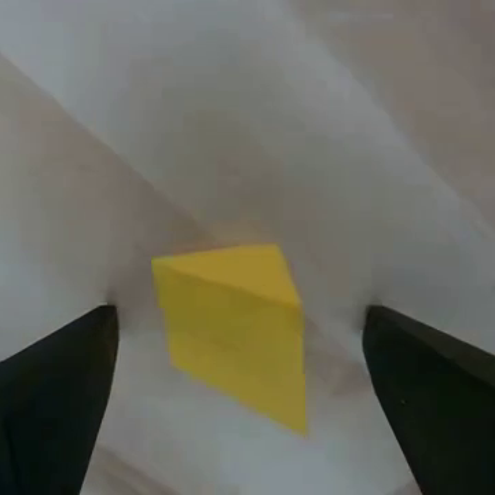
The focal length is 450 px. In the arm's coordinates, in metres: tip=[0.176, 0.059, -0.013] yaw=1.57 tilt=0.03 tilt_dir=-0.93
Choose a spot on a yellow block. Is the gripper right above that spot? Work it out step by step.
Yellow block: pixel (235, 327)
Where the gripper would land: (244, 325)
Gap right in the picture ≈ -0.003 m
Gap up in the picture ≈ 0.001 m
Picture right, in the arm's axes = (cos(yaw), sin(yaw)) = (cos(1.57), sin(1.57)) = (0.001, 1.000)
Picture up, in the arm's axes = (-sin(yaw), cos(yaw)) = (-1.000, 0.001)
Move = gap right × picture right + gap up × picture up = -0.003 × (0.001, 1.000) + 0.001 × (-1.000, 0.001) = (-0.001, -0.003) m
Target = tip + move = (0.176, 0.059) + (-0.001, -0.003) = (0.175, 0.056) m
Distance to move = √((-0.001)² + (-0.003)²) = 0.003 m
Lined up (within 0.02 m)? 0.003 < 0.02, so yes
